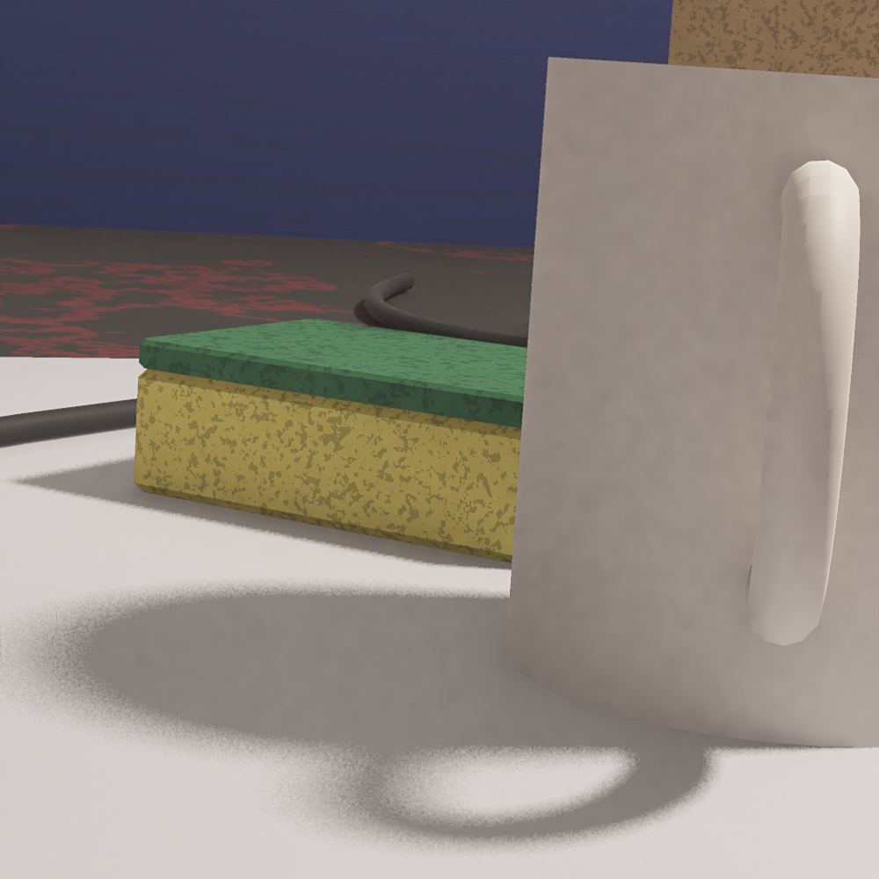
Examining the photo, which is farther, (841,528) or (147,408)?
(147,408)

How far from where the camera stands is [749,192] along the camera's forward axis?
0.312 m

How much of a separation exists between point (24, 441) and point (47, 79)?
0.601 m

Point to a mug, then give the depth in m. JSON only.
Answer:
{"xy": [692, 403], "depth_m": 0.319}

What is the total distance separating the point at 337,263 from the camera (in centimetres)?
100.4

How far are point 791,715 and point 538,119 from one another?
845 mm

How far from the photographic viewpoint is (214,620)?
371 mm

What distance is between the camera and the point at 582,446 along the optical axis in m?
0.333

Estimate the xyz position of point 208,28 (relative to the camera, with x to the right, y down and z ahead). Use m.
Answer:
(-0.111, -0.199, 1.097)

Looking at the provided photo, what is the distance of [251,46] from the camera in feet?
3.618

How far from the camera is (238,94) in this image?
1106 millimetres

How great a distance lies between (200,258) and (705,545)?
0.683 meters

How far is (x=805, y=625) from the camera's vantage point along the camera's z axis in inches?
11.64

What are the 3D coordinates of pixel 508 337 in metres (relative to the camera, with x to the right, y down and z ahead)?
(0.022, -0.032, 0.720)

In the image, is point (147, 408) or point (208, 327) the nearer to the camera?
point (147, 408)

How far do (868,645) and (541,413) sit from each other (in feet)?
0.198

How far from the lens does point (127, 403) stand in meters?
0.542

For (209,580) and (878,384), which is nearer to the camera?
(878,384)
